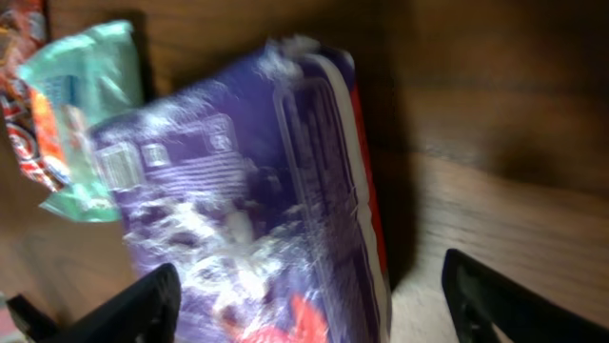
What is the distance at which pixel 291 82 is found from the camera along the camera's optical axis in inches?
3.63

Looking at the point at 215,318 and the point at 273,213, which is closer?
the point at 273,213

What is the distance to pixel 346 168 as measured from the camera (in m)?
0.105

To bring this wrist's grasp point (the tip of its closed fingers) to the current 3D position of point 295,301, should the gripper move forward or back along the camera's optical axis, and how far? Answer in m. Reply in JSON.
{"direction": "forward", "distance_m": 0.019}

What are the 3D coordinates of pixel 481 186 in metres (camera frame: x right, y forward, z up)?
(0.067, 0.114, -0.006)

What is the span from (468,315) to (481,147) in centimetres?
5.8

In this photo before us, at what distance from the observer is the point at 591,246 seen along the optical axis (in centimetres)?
10.3

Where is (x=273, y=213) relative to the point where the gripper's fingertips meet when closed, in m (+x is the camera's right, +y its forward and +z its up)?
(-0.009, 0.011, 0.020)

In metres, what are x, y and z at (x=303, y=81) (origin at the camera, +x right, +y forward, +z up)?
(0.000, 0.093, 0.027)

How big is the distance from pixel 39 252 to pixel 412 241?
19.98 inches

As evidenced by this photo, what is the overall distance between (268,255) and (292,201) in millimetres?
25

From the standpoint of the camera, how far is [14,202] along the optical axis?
0.408 metres

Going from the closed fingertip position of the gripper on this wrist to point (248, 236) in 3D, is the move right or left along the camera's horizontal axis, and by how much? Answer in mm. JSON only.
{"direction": "left", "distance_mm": 19}

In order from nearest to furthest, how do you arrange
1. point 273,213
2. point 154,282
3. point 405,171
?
point 154,282 → point 273,213 → point 405,171

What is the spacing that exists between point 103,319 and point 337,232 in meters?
0.069

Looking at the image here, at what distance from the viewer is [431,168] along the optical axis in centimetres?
12.2

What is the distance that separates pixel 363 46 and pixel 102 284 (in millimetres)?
374

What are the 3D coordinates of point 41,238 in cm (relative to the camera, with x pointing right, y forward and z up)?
(-34.1, 40.0, -9.0)

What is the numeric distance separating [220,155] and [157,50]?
0.112m

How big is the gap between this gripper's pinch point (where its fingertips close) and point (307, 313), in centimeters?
2.6

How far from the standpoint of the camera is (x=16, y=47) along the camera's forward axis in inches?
8.85

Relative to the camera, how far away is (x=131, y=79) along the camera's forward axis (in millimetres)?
181

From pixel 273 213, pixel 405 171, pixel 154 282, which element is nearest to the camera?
pixel 154 282

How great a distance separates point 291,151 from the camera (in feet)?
0.320

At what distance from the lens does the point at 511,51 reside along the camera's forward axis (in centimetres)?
9.8

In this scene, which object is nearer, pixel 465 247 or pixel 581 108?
pixel 581 108

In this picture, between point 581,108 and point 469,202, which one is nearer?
point 581,108
